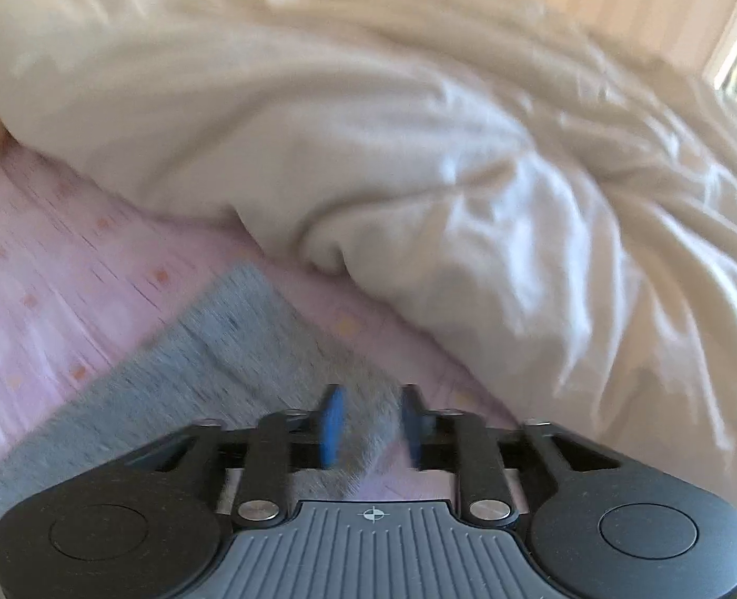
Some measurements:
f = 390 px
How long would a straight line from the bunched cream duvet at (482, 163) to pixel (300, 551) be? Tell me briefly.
Close to 20.1 cm.
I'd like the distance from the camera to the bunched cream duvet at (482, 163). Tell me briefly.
Somewhere near 19.9 cm.
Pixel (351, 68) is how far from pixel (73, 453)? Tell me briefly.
My estimate is 25.2 cm.
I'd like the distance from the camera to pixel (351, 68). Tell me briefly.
Around 20.2 cm.
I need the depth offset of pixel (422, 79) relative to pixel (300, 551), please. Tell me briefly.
My estimate is 16.1 cm.
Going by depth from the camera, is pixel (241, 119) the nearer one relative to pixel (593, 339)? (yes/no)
no
